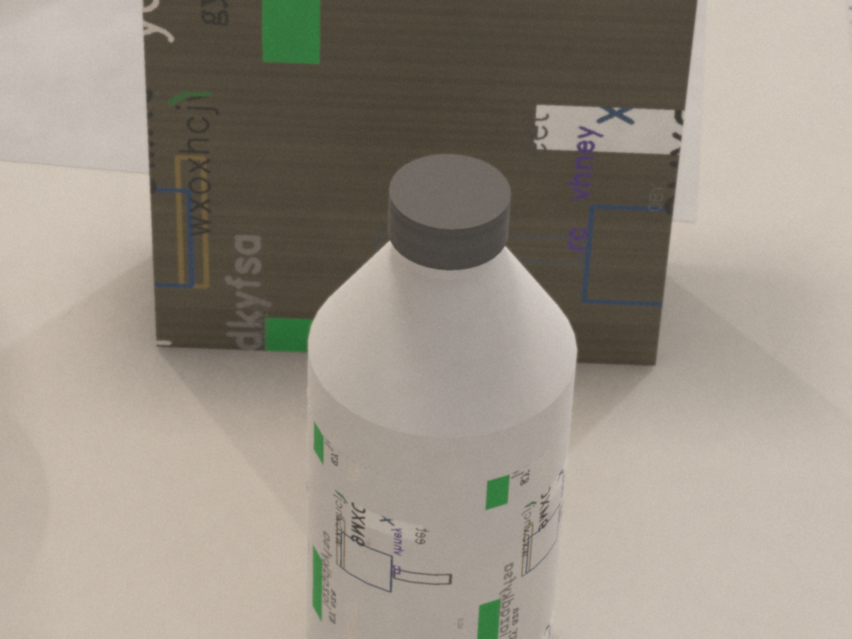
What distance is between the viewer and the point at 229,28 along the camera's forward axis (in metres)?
0.804

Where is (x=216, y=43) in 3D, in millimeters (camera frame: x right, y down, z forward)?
(-61, -80, 808)

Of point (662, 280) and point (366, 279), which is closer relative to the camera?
point (366, 279)

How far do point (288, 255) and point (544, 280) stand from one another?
80 mm

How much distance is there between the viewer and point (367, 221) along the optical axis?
0.850 metres

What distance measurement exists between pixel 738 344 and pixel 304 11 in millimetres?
193

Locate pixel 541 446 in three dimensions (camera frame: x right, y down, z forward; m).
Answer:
(0.029, 0.032, 0.707)

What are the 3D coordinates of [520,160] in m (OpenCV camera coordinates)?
(0.029, -0.048, 0.833)

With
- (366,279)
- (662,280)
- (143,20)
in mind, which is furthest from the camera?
(662,280)

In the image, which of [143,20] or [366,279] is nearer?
[366,279]

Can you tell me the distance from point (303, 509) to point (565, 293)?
10.9 cm

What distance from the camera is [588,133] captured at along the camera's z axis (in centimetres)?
82.6

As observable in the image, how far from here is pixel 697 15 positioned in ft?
3.402

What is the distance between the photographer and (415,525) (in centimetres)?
71.0

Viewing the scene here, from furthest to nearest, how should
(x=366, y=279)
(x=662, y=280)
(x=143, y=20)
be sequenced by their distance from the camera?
(x=662, y=280), (x=143, y=20), (x=366, y=279)

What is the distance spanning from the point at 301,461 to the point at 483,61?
137 millimetres

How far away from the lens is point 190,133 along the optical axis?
0.829 m

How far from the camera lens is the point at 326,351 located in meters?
0.704

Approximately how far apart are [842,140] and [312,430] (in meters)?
0.328

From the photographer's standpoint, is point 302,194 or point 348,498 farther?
point 302,194

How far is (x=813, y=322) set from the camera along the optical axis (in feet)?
2.971

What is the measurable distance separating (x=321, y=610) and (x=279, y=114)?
0.515ft

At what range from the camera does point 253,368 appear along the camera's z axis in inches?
34.64
